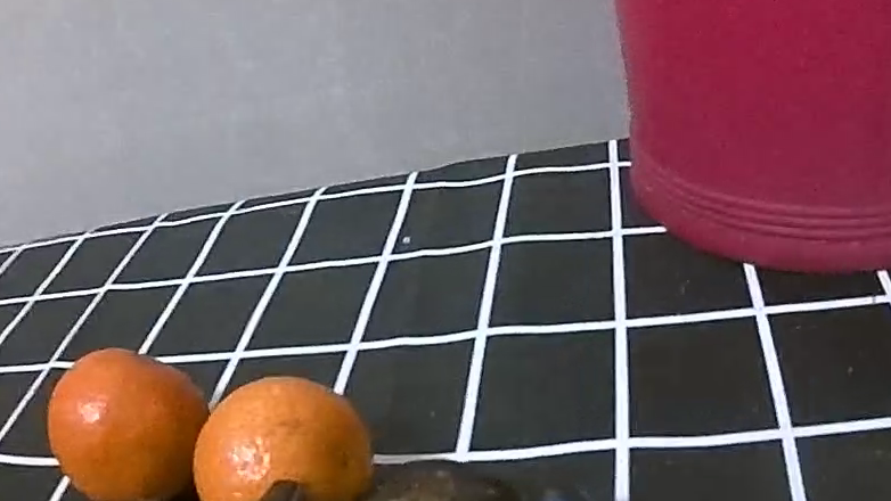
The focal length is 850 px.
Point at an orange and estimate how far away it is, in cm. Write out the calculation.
Pixel: (277, 430)
Edges: (195, 459), (370, 443)
Apparent size = √((370 − 195)² + (459 − 443)²) = 176 px
Real size ≈ 3.8 cm
Depth = focal length × real size ÷ apparent size = 850 × 3.8 ÷ 176 = 18.4 cm
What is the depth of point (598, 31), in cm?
32.6
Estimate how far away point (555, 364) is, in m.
0.223
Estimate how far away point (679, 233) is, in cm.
25.7
